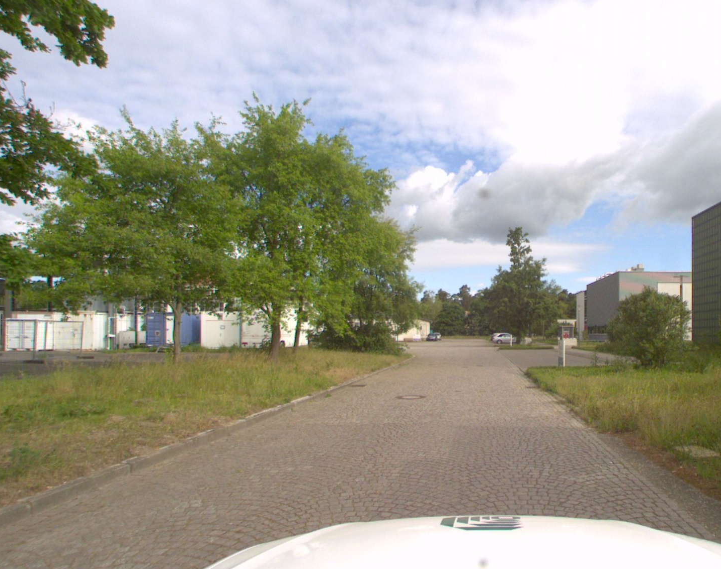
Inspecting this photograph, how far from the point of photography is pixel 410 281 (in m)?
27.5

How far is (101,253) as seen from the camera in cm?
1651

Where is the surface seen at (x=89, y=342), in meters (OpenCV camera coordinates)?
(-18.96, 4.41, 40.97)

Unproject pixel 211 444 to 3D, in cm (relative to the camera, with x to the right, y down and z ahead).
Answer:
(-212, 238, 777)

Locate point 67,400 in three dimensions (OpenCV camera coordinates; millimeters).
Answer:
(-4919, 2075, 9809)

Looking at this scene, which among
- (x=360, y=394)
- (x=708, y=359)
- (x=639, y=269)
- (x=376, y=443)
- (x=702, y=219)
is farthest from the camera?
(x=639, y=269)

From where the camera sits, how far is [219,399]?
975cm

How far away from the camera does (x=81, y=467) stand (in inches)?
234

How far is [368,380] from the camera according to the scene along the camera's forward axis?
17.3 meters

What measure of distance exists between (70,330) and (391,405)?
37058mm

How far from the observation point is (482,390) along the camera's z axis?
1328 cm

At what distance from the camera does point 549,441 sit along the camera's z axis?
6.32m

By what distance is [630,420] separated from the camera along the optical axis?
6632mm

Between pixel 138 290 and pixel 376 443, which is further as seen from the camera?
pixel 138 290

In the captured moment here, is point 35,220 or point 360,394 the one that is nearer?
point 360,394

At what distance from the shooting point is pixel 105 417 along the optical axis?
26.8 ft

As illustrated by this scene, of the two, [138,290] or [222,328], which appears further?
[222,328]

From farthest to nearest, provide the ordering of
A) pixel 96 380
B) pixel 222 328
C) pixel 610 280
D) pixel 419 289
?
pixel 610 280 → pixel 222 328 → pixel 419 289 → pixel 96 380

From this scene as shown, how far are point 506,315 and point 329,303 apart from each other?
122 feet

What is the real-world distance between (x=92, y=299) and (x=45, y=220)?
3218 mm

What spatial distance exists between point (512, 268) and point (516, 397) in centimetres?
4407

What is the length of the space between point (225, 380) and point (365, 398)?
10.6 ft

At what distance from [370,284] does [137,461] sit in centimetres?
2059
